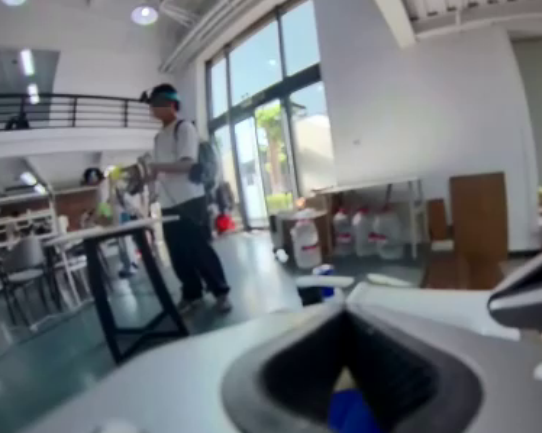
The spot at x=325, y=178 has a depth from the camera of 3.2m.
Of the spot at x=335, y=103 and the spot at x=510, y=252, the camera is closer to the spot at x=510, y=252.
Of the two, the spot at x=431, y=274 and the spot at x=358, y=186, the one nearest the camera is the spot at x=431, y=274.
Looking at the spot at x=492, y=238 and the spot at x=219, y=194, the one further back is the spot at x=219, y=194.
